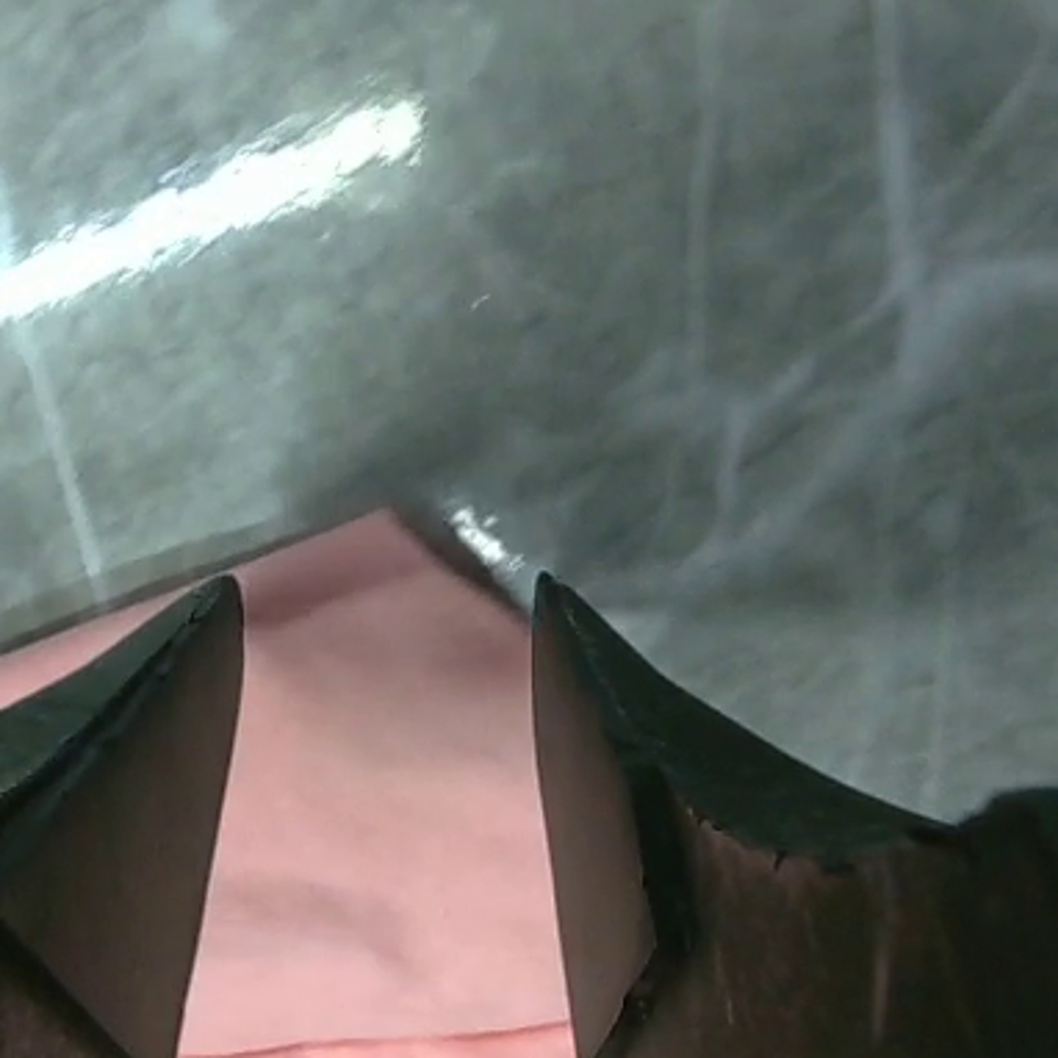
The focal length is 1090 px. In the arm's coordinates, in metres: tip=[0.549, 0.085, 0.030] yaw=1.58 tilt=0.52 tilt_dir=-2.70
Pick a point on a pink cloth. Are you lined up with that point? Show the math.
Pink cloth: at (378, 995)
Going straight down, the gripper lands at: (392, 587)
Gap right in the picture ≈ -0.006 m
Gap up in the picture ≈ -0.088 m
Picture right, in the arm's axes = (cos(yaw), sin(yaw)) = (cos(1.58), sin(1.58)) = (-0.009, 1.000)
Picture up, in the arm's axes = (-sin(yaw), cos(yaw)) = (-1.000, -0.009)
Move = gap right × picture right + gap up × picture up = -0.006 × (-0.009, 1.000) + (-0.088) × (-1.000, -0.009) = (0.088, -0.005) m
Target = tip + move = (0.549, 0.085) + (0.088, -0.005) = (0.637, 0.080) m
Distance to move = √(0.088² + (-0.005)²) = 0.088 m
Lined up (within 0.02 m)? 0.088 ≥ 0.02, so no
